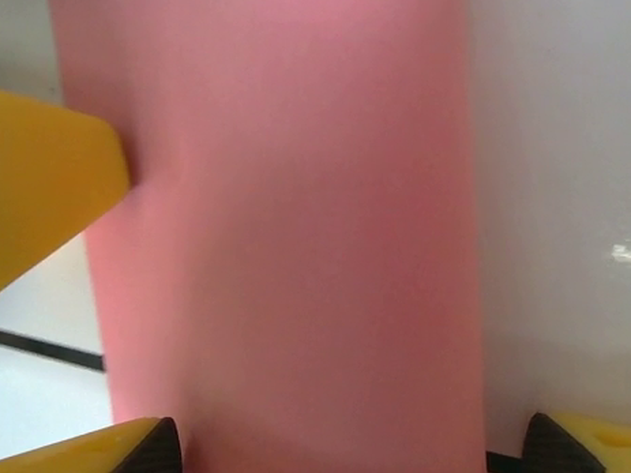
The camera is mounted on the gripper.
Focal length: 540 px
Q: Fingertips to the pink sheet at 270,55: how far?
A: approx 70 millimeters
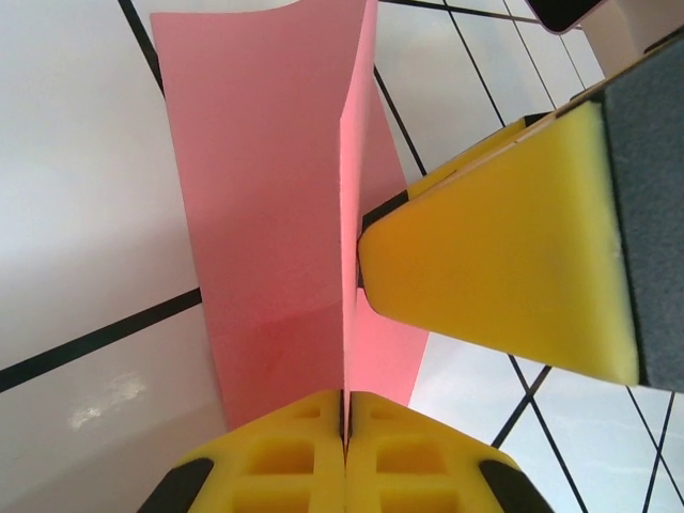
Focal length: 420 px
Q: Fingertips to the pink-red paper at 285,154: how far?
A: approx 82 millimeters
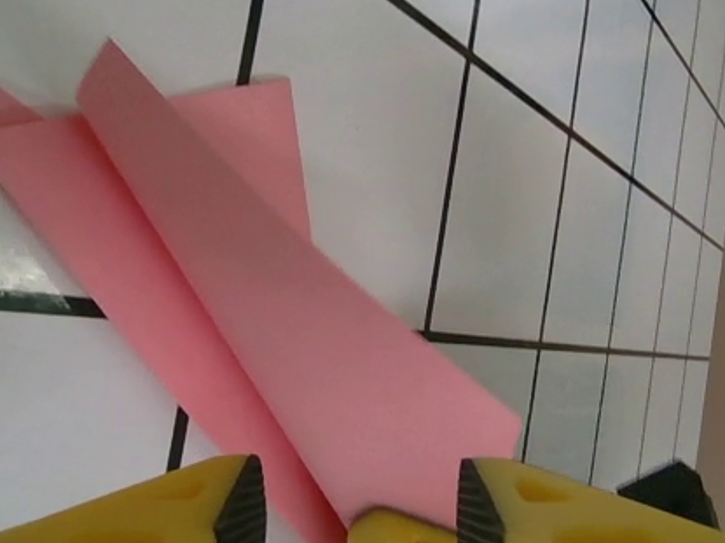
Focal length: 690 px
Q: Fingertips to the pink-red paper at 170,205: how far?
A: approx 77 millimeters
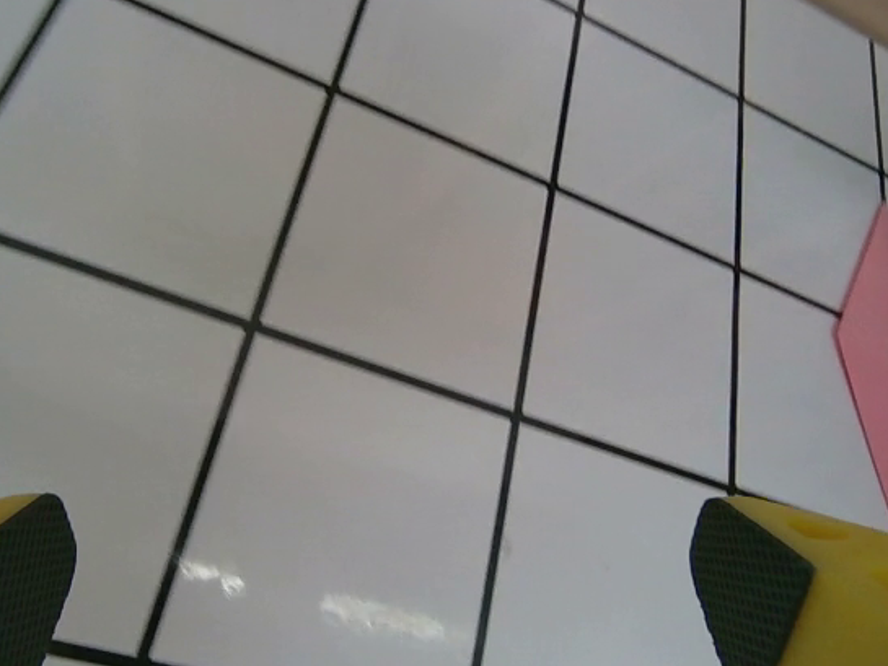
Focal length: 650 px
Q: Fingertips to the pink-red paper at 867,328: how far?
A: approx 322 millimeters
